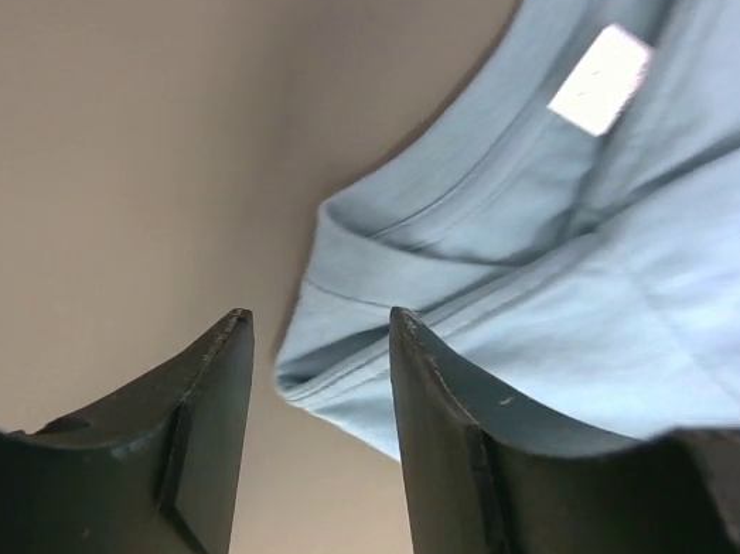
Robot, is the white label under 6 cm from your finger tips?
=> no
